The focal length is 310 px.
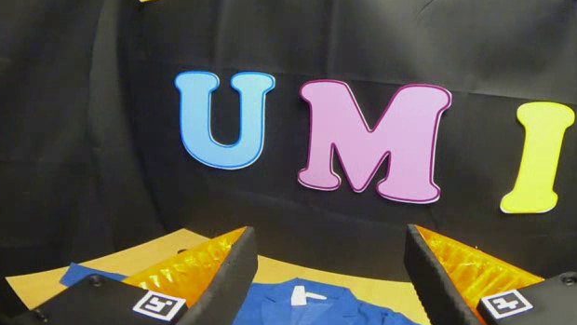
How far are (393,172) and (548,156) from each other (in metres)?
0.404

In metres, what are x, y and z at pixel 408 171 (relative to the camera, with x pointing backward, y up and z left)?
(-0.681, -0.034, -0.285)

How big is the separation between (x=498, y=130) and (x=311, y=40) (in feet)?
1.764

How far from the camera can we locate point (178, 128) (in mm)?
971

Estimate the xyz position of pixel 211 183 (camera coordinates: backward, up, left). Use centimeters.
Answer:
(-95.9, -8.6, 25.0)

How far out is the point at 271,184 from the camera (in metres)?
0.859

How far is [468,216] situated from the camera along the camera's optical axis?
2.118 feet

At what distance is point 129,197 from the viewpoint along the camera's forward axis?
109.3cm

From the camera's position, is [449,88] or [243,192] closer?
[449,88]

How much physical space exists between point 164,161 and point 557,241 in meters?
1.291

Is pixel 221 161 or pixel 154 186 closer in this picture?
pixel 221 161

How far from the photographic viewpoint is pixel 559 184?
0.522 m

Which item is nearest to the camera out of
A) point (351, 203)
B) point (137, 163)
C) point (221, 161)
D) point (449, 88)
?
point (449, 88)

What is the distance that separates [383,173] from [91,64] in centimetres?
112.5

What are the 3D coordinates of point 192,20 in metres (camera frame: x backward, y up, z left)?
(-0.861, 0.517, 0.343)

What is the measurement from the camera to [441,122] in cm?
62.2

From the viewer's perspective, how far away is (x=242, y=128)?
846 millimetres

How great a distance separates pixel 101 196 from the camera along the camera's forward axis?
1.029 metres

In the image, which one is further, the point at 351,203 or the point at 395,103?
the point at 351,203

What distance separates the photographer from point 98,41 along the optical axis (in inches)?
36.45

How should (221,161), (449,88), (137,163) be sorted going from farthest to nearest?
(137,163)
(221,161)
(449,88)

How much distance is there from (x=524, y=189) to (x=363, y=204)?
41.9 centimetres

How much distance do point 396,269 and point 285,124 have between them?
56.0 cm
